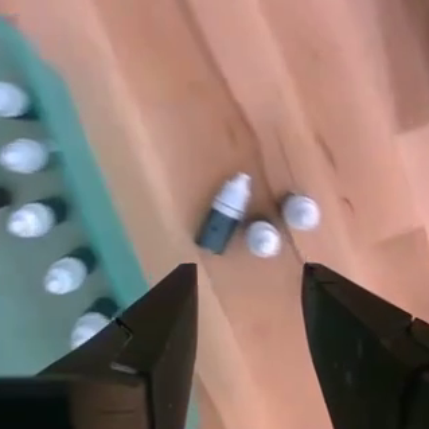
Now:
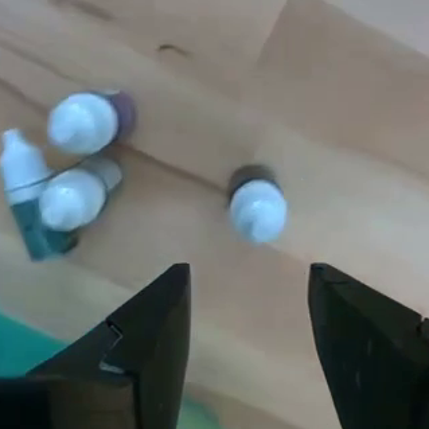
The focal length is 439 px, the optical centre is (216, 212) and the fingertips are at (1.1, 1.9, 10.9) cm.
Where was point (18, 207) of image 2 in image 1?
[215, 212]
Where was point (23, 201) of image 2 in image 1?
[222, 212]
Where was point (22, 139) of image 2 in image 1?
[246, 184]
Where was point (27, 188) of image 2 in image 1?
[230, 209]
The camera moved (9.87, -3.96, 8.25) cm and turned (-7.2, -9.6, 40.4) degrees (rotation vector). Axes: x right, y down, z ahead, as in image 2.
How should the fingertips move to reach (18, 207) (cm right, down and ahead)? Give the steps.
Same point in image 1: (215, 212)
Lens distortion: small
Without the rotation = (215, 212) rotated by (7.2, 9.6, -40.4) degrees = (265, 136)
Shift in x = 265 − 18 = 247 px
Pixels from centre = 265 − 216 = 49 px
Depth = (focal length × move right − pixels from centre × move ahead) / shift = (439 × 9.87 − 49 × 8.25) / 247 = (4332.93 − 404.25) / 247 = 3928.68 / 247 = 15.9 cm
Right of the camera = (x − centre x) × depth / focal length = (18 − 216) × 15.9 / 439 = -7.2 cm
Down from the camera = (y − centre y) × depth / focal length = (207 − 212) × 15.9 / 439 = -0.2 cm
From the fingertips = (right, down, depth) − fingertips = (-7.2, -0.2, 15.9) − (1.1, 1.9, 10.9) = (-8.3, -2.1, 5.0) cm
Would the fingertips close on that exact spot? no
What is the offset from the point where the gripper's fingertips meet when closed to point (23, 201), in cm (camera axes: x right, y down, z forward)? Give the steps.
Same point in image 1: (222, 212)
Lens distortion: small
Without the rotation = (222, 212) rotated by (7.2, 9.6, -40.4) degrees = (270, 131)
Shift in x = 270 − 23 = 247 px
Pixels from centre = 270 − 216 = 54 px
Depth = (focal length × move right − pixels from centre × move ahead) / shift = (439 × 9.87 − 54 × 8.25) / 247 = (4332.93 − 445.5) / 247 = 3887.43 / 247 = 15.7 cm
Right of the camera = (x − centre x) × depth / focal length = (23 − 216) × 15.7 / 439 = -6.9 cm
Down from the camera = (y − centre y) × depth / focal length = (201 − 212) × 15.7 / 439 = -0.4 cm
From the fingertips = (right, down, depth) − fingertips = (-6.9, -0.4, 15.7) − (1.1, 1.9, 10.9) = (-8.0, -2.3, 4.8) cm
Would the fingertips close on that exact spot? no
